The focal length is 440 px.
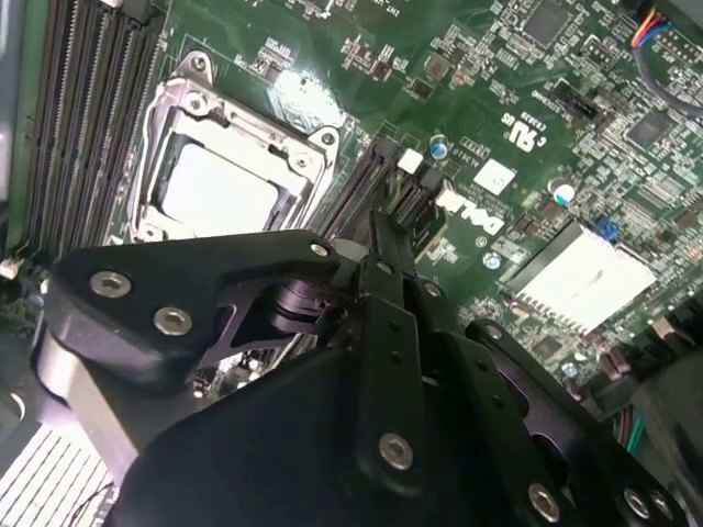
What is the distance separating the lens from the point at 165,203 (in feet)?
0.633

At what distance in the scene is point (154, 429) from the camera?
0.064 m

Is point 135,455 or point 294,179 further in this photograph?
point 294,179

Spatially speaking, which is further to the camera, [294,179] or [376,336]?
[294,179]

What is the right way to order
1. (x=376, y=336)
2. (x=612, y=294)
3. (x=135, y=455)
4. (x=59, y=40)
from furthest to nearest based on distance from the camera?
(x=612, y=294) > (x=59, y=40) > (x=376, y=336) > (x=135, y=455)

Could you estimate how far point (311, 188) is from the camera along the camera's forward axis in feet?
0.609

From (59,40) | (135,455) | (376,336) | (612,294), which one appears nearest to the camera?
(135,455)

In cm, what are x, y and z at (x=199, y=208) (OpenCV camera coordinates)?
(-6.7, -2.4, 19.2)

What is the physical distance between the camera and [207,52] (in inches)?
6.31

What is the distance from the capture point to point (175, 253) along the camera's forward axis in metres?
0.087

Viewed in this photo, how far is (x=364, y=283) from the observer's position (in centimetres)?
11.1

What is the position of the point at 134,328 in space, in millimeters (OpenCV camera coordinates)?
(-33, 10, 67)

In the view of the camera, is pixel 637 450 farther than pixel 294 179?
Yes

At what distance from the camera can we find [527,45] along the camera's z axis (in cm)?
15.0

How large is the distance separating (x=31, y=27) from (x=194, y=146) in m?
0.070

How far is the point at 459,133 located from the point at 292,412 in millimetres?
136

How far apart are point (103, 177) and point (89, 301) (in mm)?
151

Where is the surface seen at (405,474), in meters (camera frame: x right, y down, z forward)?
(0.008, 0.030, 0.060)

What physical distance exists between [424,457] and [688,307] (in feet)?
0.673

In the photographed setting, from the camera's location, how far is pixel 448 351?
98mm

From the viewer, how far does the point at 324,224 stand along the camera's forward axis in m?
0.197

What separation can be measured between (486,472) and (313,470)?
29mm

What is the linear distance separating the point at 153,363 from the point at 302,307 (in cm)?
4.9
